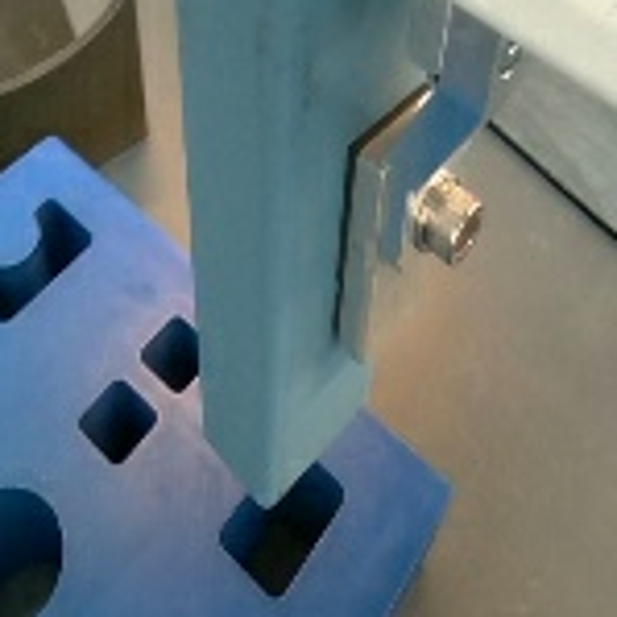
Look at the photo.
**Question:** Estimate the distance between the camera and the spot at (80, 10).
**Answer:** 461mm

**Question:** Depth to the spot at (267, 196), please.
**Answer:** 109mm

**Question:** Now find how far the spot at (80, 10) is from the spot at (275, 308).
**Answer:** 402mm

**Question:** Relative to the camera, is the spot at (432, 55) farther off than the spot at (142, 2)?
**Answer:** Nope

